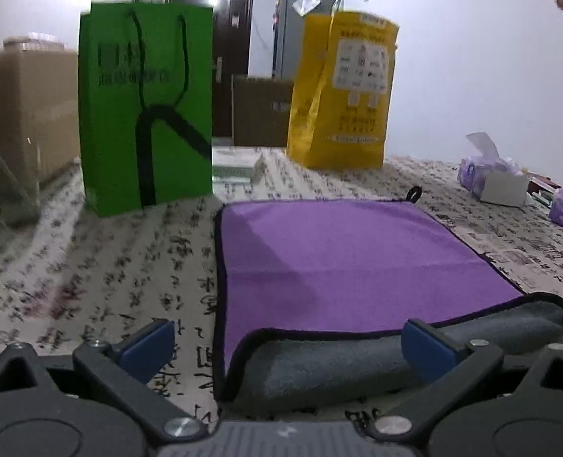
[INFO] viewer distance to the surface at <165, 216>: 42.0 cm.
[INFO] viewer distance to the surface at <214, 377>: 18.9 cm.
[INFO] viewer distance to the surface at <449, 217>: 48.7 cm.
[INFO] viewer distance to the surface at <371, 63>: 58.3 cm.
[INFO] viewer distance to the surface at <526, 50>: 84.1 cm.
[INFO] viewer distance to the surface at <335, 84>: 59.7 cm.
